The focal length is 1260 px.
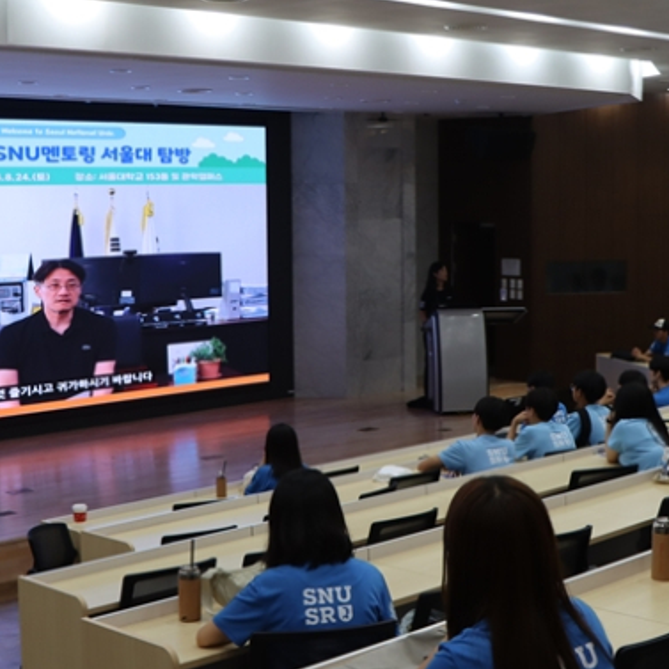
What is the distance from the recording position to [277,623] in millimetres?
3517

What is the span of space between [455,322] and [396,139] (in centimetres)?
222

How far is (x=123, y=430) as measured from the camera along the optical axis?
456 inches

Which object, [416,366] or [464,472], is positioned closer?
[464,472]

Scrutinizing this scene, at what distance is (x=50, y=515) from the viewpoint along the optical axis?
28.0 ft

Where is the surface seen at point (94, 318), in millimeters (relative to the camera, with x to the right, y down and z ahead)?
(-2193, -148, 11548)

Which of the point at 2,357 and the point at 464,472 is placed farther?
the point at 2,357

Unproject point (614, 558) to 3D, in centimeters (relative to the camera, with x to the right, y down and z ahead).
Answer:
(122, 97, 548)

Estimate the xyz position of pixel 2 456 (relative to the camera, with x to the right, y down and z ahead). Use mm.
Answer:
(-2736, 1008, 10444)

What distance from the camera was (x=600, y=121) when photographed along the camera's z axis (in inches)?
563

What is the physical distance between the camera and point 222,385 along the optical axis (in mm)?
12772

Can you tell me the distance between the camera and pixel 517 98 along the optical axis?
38.2ft

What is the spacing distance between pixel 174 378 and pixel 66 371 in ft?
3.97

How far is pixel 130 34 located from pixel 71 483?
11.7 feet

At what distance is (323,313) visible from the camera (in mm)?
13323

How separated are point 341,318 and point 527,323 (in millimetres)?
2455

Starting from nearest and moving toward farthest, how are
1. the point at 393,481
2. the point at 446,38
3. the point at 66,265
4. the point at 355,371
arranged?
the point at 393,481, the point at 446,38, the point at 66,265, the point at 355,371

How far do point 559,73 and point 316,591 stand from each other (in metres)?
7.97

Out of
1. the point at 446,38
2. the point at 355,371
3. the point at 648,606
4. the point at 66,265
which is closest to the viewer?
the point at 648,606

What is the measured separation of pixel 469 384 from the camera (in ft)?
41.0

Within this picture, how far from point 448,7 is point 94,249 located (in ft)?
15.9

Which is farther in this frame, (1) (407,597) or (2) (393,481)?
(2) (393,481)

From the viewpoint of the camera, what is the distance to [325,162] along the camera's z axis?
43.0 ft
